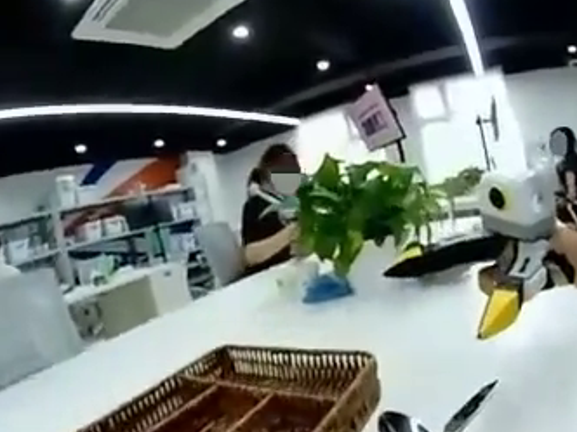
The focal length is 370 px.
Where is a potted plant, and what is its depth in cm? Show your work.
Pixel: (362, 203)
Edges: (318, 256), (402, 165)
Size in the image = √((402 − 318)² + (256 − 165)²) = 124 px
Actual size ≈ 25.2 cm
Depth = focal length × actual size ÷ size in the image = 370 × 25.2 ÷ 124 = 75.2 cm
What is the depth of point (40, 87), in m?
2.357
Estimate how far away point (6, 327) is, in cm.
75.1
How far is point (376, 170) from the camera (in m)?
0.724
